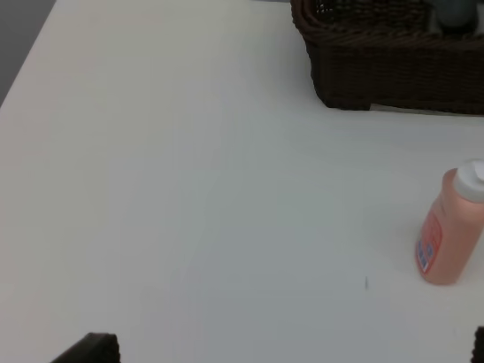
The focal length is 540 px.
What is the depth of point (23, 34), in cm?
68.8
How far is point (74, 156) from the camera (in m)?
0.487
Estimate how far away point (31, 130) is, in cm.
50.5
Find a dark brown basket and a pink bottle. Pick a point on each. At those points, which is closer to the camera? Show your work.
Dark brown basket: at (374, 53), depth ≈ 46.1 cm
Pink bottle: at (460, 212), depth ≈ 34.2 cm
Depths: 34.2 < 46.1
Closer: pink bottle
